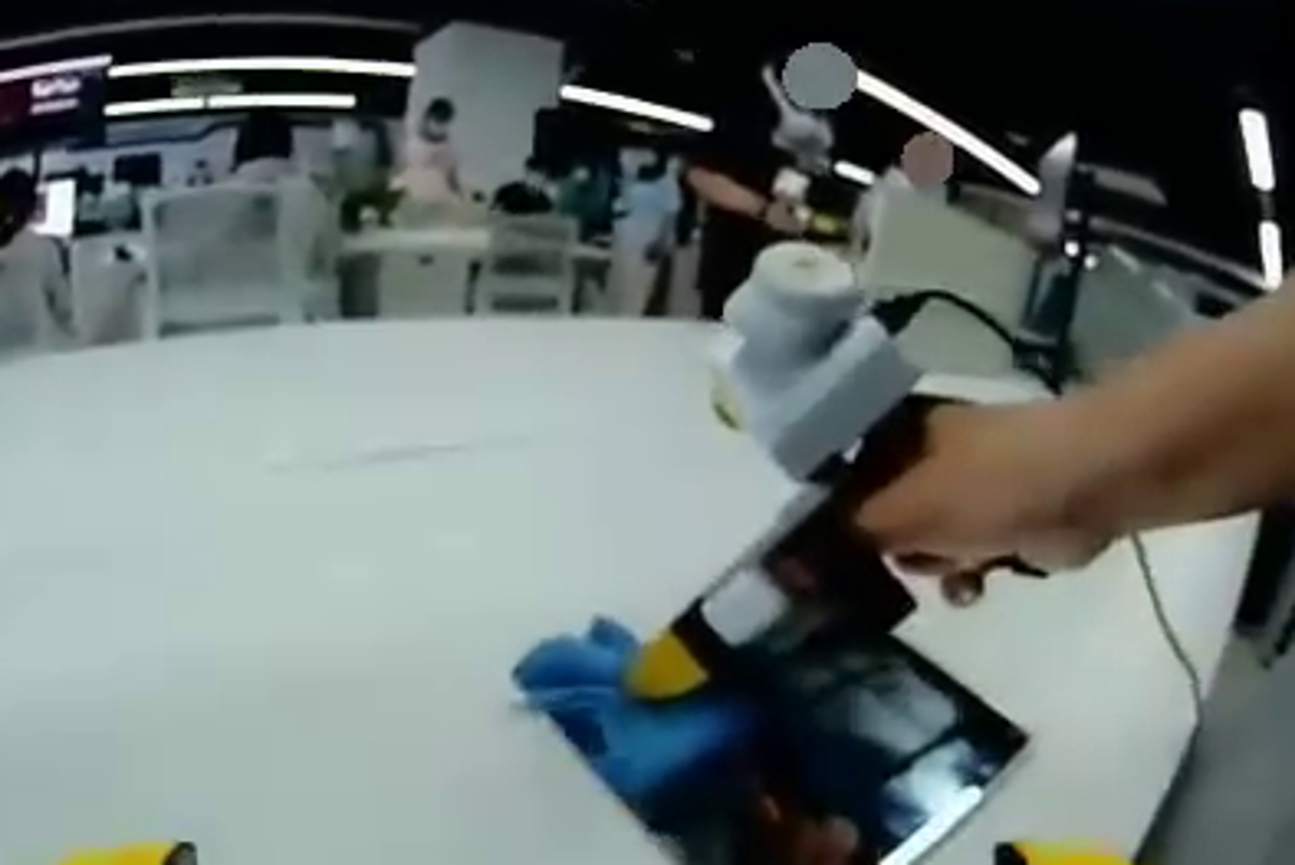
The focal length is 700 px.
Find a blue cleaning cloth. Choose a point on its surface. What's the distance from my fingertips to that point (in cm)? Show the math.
Where the fingertips would meet: pixel (560, 808), depth ≈ 12.4 cm
Blue cleaning cloth: pixel (645, 748), depth ≈ 29.2 cm
Forward = object depth − fingertip depth = 29.2 − 12.4 = 16.8 cm
Right of the fingertips ≈ 3.3 cm
Down from the fingertips ≈ 4.0 cm
Distance = √(forward² + right² + down²) = √(16.8² + 3.3² + 4.0²) = 17.6 cm
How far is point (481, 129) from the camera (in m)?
3.902
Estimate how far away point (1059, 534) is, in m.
0.199
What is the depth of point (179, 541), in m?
0.421
